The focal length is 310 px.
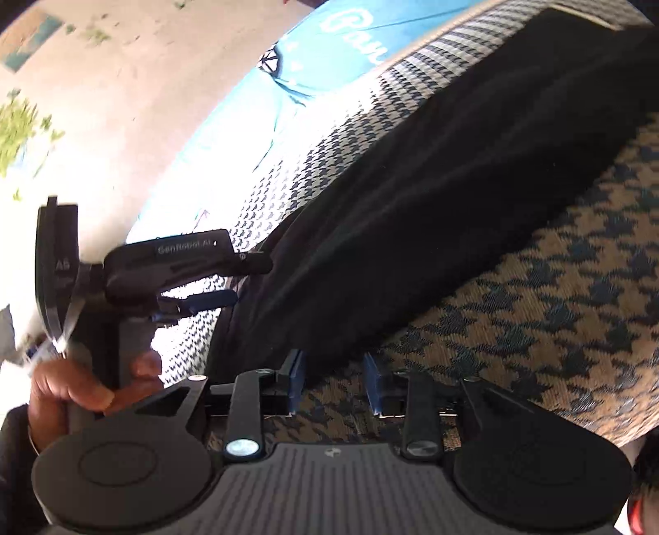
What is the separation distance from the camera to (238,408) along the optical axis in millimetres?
71

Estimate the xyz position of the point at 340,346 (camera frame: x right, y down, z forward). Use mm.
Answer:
(5, 38, 191)

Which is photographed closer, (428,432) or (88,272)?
(428,432)

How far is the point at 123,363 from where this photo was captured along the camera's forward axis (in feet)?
0.577

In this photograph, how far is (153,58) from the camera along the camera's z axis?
0.835m

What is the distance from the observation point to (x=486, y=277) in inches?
5.78

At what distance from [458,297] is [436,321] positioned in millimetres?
18

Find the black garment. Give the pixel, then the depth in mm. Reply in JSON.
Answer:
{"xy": [453, 173], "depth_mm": 183}

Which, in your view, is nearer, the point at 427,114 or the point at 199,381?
the point at 199,381

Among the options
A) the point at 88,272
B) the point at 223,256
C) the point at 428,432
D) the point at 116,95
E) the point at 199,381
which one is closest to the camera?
the point at 428,432

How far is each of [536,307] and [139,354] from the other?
0.248 m

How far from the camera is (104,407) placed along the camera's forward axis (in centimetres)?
15.0

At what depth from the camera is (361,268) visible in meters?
0.207

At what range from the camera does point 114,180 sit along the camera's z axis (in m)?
0.862

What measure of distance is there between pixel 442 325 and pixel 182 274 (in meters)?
0.175

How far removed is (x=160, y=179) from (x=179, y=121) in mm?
251

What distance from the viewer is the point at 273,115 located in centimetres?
52.3

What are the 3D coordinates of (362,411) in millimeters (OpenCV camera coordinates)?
(17, 70, 162)
